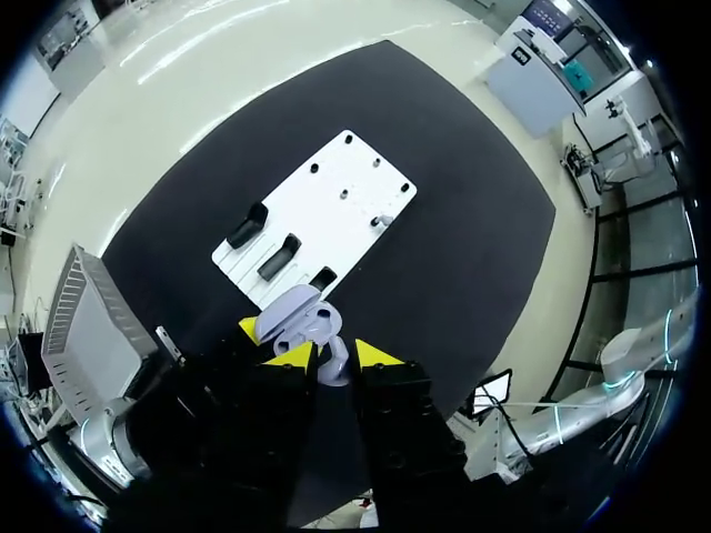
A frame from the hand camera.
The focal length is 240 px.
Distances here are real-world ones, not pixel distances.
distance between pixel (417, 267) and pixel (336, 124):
27.4 centimeters
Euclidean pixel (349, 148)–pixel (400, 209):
12.9 centimeters
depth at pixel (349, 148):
35.1 centimeters
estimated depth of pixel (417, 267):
34.7 centimeters
